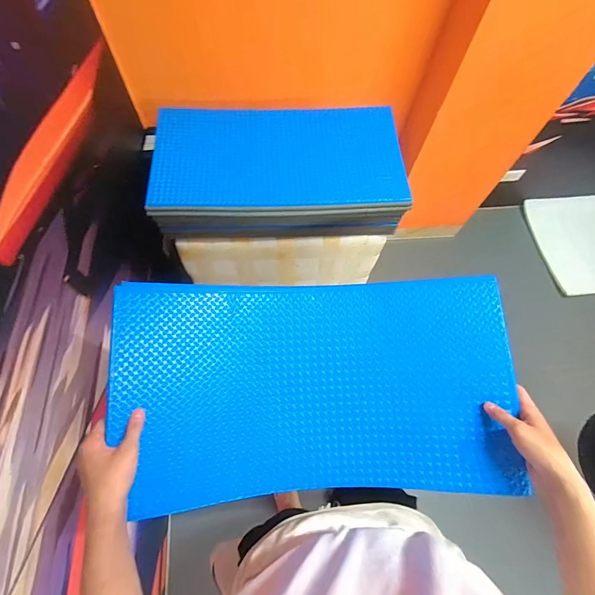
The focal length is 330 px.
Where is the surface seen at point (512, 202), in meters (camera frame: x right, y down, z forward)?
(1.160, -0.514, 1.807)

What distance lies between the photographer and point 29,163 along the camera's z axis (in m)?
0.616

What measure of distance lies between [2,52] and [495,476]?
105.0 centimetres

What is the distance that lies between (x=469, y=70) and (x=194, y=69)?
101.8cm

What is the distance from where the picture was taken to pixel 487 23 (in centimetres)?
114.8

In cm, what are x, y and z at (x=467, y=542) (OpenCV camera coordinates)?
(32.8, 47.2, 64.4)

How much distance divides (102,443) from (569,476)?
1.894 feet

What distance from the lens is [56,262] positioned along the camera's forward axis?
2.238 feet

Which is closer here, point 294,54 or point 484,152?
point 294,54

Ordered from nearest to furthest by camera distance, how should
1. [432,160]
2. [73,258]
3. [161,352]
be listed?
1. [161,352]
2. [73,258]
3. [432,160]

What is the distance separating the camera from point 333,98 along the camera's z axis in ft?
4.202

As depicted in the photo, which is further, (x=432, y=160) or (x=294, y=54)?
(x=432, y=160)

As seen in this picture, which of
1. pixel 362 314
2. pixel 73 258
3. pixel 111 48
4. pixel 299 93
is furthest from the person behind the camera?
pixel 299 93

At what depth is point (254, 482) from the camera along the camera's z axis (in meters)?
0.514

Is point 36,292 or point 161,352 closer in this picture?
point 161,352

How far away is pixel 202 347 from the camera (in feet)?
1.741

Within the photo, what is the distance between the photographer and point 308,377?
1.862 feet

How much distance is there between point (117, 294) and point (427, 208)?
163.4 centimetres

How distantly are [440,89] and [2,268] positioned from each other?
50.40 inches

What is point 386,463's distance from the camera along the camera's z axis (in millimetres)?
532

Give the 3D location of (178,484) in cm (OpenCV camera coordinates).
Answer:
(-16.7, 26.2, 46.9)

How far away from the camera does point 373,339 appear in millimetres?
571

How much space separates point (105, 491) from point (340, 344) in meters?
0.378
